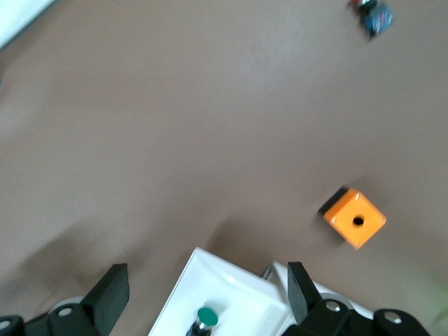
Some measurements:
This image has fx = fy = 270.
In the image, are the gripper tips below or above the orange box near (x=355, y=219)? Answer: below
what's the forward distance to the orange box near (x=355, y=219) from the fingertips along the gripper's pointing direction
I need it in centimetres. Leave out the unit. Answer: 32.2
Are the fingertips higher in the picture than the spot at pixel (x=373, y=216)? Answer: no
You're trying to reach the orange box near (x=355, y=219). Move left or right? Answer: right
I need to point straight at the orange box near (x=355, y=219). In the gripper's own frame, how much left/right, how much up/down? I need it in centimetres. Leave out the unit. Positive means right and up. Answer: (25.1, -7.0)
